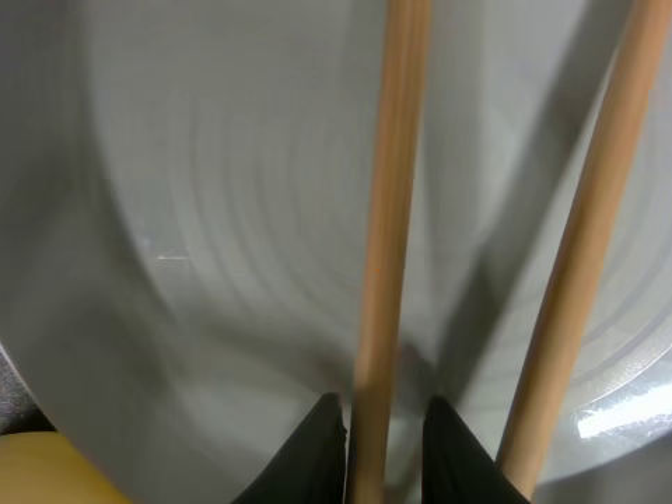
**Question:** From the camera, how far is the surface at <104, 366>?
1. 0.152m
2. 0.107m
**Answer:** 2

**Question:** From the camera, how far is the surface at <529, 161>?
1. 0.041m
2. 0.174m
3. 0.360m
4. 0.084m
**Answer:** 4

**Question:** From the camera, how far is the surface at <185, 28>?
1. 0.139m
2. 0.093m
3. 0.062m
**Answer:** 2

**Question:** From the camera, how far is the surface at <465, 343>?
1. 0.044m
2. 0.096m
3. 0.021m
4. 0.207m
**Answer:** 2

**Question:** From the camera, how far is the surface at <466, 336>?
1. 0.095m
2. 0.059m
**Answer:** 1

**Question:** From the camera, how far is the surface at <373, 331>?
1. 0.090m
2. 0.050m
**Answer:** 1

